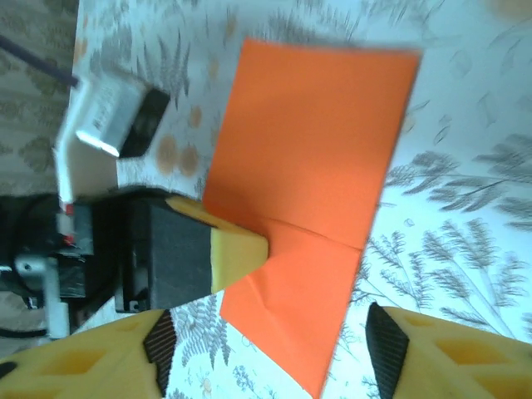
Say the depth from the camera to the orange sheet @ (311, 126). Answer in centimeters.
18.9 cm
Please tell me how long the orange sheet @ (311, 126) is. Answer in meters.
0.197 m
